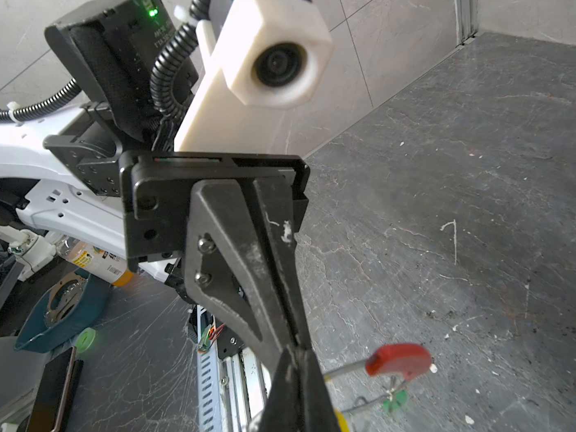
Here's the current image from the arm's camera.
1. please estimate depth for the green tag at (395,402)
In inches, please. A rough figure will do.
12 inches
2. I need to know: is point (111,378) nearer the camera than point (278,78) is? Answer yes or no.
no
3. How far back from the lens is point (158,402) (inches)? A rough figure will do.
19 inches
